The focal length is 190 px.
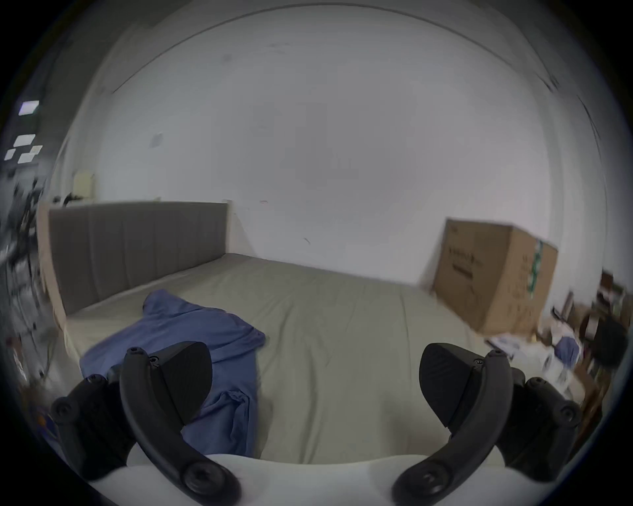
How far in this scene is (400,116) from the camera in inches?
37.90

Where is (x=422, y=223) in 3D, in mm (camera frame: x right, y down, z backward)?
(695, -201, -1095)

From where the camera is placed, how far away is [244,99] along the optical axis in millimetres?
1061

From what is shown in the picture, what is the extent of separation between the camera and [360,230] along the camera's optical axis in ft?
3.831

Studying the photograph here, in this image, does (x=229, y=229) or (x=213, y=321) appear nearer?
(x=213, y=321)

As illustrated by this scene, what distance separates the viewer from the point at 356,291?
95.7 centimetres

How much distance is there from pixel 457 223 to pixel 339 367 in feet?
3.788

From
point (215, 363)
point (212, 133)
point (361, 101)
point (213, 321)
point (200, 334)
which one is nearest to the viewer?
point (215, 363)

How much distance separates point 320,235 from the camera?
1.211 m

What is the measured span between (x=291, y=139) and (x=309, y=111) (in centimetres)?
24.5

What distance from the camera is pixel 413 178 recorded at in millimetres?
1046

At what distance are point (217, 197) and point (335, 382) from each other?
139.5 cm

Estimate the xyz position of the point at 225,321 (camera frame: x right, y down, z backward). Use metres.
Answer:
(-0.255, 0.189, -0.459)

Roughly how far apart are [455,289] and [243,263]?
48.28 inches

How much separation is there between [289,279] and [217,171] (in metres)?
1.021

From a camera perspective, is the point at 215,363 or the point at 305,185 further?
the point at 305,185

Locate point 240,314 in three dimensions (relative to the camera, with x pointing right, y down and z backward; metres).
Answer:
(-0.241, 0.192, -0.539)

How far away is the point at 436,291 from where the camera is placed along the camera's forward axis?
3.614 feet

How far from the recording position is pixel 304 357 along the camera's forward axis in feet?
1.404

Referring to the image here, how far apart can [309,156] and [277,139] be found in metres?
0.268

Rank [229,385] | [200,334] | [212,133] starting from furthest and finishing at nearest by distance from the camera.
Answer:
1. [212,133]
2. [200,334]
3. [229,385]

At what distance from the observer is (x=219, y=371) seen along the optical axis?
0.313 metres
